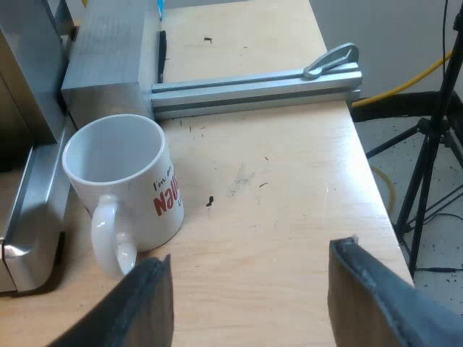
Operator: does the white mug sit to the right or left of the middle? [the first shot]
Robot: left
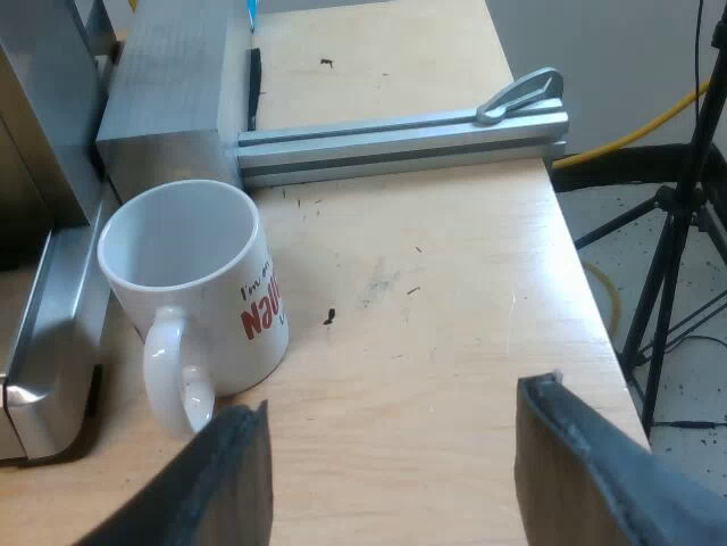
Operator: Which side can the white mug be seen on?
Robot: left
